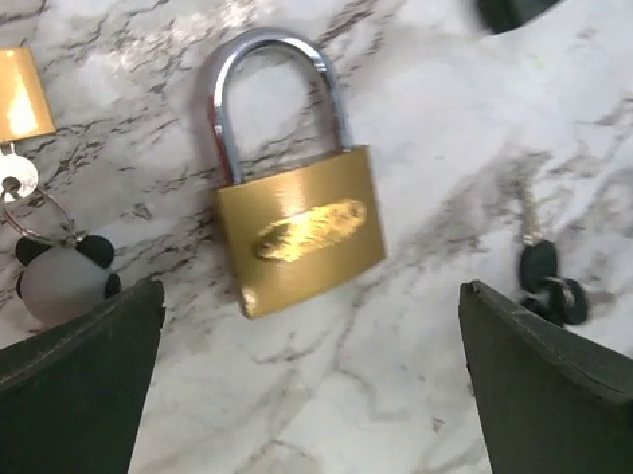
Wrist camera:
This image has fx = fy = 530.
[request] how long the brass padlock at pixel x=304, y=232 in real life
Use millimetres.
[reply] 101
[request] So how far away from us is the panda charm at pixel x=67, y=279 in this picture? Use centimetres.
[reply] 15.8
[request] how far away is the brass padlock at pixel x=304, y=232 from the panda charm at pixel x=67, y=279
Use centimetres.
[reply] 8.1
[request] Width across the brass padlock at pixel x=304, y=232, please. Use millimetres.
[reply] 54
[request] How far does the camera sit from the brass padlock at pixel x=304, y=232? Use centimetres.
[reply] 19.7
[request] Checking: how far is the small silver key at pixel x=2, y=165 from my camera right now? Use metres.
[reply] 0.156
